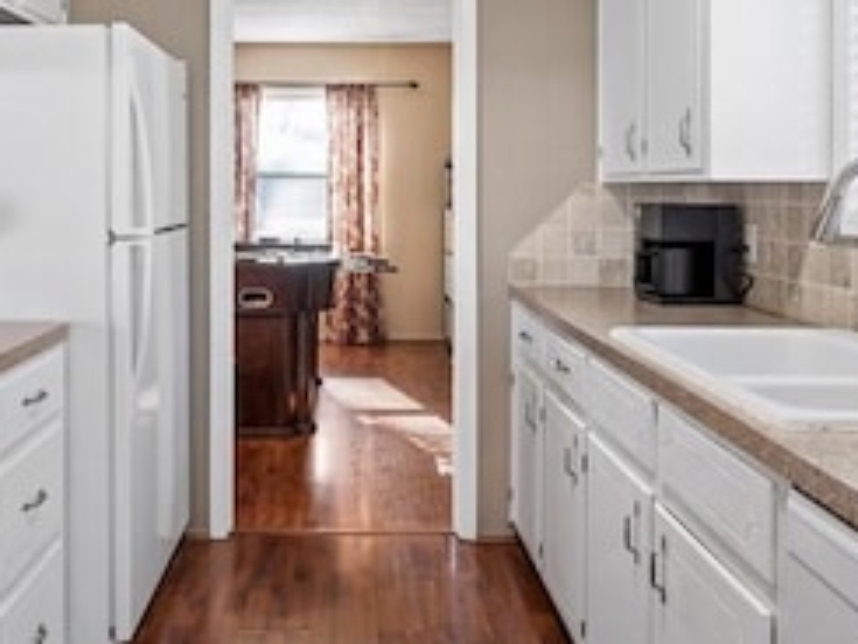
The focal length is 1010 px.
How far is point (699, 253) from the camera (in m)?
2.96
